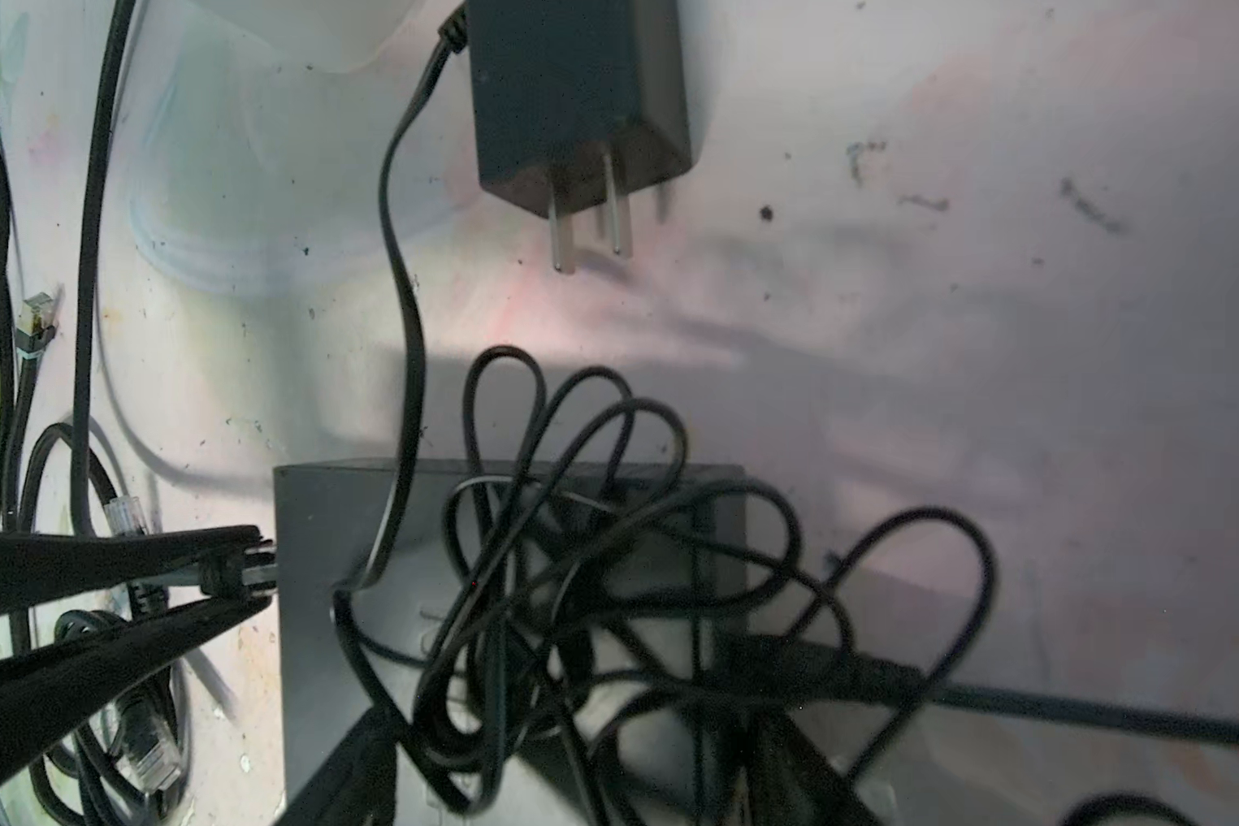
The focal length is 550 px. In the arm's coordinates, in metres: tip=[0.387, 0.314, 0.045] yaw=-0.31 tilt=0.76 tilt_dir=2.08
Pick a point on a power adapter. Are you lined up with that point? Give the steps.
Power adapter: pixel (578, 48)
Spot straight below the gripper: (556, 730)
Error right in the image ≈ 0.008 m
Error up in the image ≈ 0.107 m
Image right, in the arm's axes = (cos(yaw), sin(yaw)) = (cos(-0.31), sin(-0.31)) = (0.952, -0.305)
Image up, in the arm's axes = (-sin(yaw), cos(yaw)) = (0.305, 0.952)
Move = error right · image right + error up · image up = 0.008 · (0.952, -0.305) + 0.107 · (0.305, 0.952) = (0.040, 0.099) m
New position = tip + move = (0.387, 0.314) + (0.040, 0.099) = (0.427, 0.413) m
Distance to move = √(0.040² + 0.099²) = 0.107 m
Lined up (within 0.02 m)? 0.107 ≥ 0.02, so no
